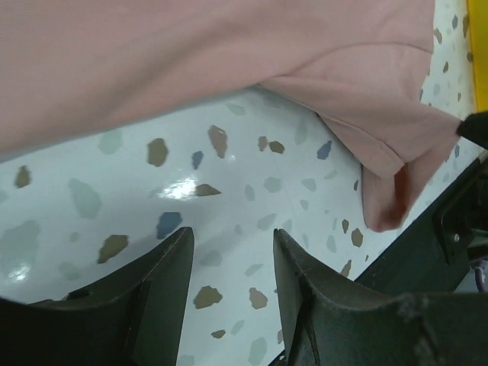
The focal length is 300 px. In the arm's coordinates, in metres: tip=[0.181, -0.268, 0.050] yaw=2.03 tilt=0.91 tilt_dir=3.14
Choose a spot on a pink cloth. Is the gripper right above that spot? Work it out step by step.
Pink cloth: pixel (88, 66)
Going straight down, the gripper lands at: (199, 221)
Offset right in the picture ≈ -0.061 m
Offset up in the picture ≈ 0.082 m
Picture right, in the arm's axes = (cos(yaw), sin(yaw)) = (cos(2.03), sin(2.03)) = (-0.443, 0.896)
Picture up, in the arm's axes = (-sin(yaw), cos(yaw)) = (-0.896, -0.443)
Move = offset right * picture right + offset up * picture up = -0.061 * (-0.443, 0.896) + 0.082 * (-0.896, -0.443) = (-0.046, -0.091) m
Goal = tip + move = (0.181, -0.268) + (-0.046, -0.091) = (0.135, -0.359) m
Length of the move = sqrt((-0.046)^2 + (-0.091)^2) = 0.102 m
Lined up (within 0.02 m)? 0.102 >= 0.02, so no
